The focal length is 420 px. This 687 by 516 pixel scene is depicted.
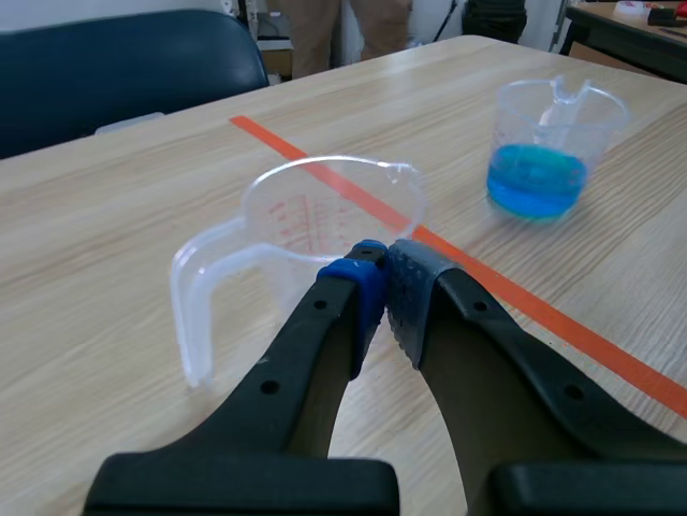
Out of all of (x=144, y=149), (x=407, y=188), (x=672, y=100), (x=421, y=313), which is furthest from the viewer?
(x=672, y=100)

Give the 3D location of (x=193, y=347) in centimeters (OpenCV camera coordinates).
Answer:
(-7.7, 4.1, 21.1)

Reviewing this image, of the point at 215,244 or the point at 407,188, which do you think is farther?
the point at 407,188

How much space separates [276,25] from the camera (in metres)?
2.38

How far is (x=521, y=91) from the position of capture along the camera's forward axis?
0.34 meters

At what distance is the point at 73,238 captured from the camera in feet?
1.10

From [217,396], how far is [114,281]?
0.430 ft

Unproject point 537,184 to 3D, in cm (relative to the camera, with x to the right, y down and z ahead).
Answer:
(14.6, -6.3, 32.4)

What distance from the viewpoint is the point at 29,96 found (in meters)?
0.52

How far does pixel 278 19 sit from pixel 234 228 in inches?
102.20

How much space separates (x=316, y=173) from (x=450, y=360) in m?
0.16

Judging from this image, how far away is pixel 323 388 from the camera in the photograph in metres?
0.08

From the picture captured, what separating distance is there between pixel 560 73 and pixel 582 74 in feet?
0.11

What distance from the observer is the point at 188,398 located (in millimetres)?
226

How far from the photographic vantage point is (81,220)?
0.35 m

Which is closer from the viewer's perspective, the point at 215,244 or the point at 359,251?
the point at 359,251

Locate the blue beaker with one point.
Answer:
(547, 145)

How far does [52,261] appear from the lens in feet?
1.02
